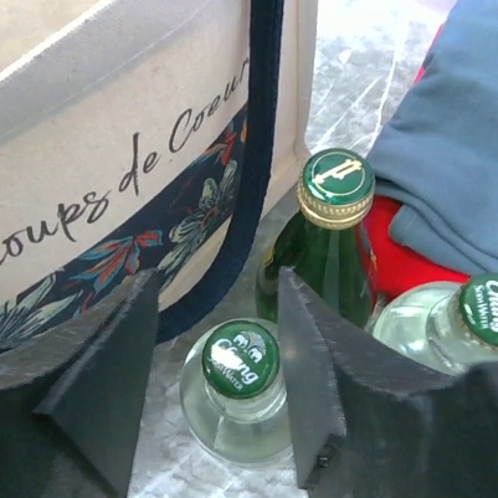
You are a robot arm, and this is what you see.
After mirroring the image left-to-right, would the green-capped bottle at (324, 242) sit to the left or right of the green cap at (241, 352)? Answer: Left.
If rows were numbered upward starting from the bottom edge, which of the bottle cap at (338, 180) or the green cap at (241, 352) would be in a lower-numbered row? Answer: The green cap.
One statement says the green-capped bottle at (324, 242) is right of the image centre; another says it is left. Which should be accepted, the first or the second? Answer: The first.
In a horizontally flipped print of this photo, which half, right or left, should you tell a friend to check for the bottle cap at (338, 180)? Answer: Left.
If you ran np.flipud on the photo, which side would the bottle cap at (338, 180) appear on, left or right? Answer: Right.
